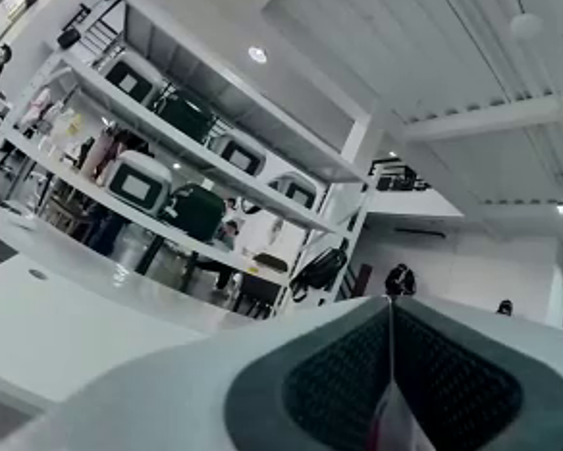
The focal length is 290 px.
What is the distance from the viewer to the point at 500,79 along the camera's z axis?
1.617 meters

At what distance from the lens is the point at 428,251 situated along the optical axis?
5.458 meters

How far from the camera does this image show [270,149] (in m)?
2.321

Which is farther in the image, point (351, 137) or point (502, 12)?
point (351, 137)

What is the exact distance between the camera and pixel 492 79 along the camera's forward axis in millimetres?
1664

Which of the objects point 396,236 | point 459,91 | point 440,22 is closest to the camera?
point 440,22

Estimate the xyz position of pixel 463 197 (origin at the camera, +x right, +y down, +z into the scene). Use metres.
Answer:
(2.516, -0.311, 3.542)

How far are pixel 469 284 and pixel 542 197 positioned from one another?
229.9cm

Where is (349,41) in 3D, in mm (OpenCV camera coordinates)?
(496, -1556, 2115)

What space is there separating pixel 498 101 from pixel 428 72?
0.682m

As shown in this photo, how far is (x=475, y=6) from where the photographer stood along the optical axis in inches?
47.58

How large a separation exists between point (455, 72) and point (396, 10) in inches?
28.62

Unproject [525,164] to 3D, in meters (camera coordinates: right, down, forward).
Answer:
(2.615, -0.565, 2.375)

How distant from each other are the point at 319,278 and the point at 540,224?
4.166 metres

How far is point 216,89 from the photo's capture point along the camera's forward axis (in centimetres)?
176.8

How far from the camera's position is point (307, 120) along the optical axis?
19.360 ft

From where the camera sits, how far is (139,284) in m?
1.816

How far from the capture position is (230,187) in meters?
2.182

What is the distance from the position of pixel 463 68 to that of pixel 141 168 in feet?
7.560

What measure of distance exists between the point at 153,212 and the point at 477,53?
233.6 cm

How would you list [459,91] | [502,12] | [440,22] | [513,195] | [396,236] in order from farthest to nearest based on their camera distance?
[396,236], [513,195], [459,91], [440,22], [502,12]

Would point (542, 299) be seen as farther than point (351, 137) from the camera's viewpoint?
Yes

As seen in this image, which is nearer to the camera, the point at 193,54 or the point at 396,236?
the point at 193,54
